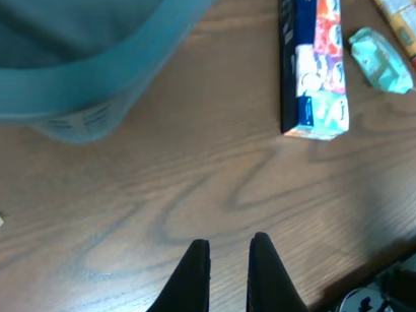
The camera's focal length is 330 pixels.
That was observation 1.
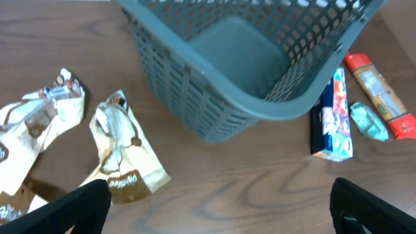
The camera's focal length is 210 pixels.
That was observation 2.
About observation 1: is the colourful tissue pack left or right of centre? right
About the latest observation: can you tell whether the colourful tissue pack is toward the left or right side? right
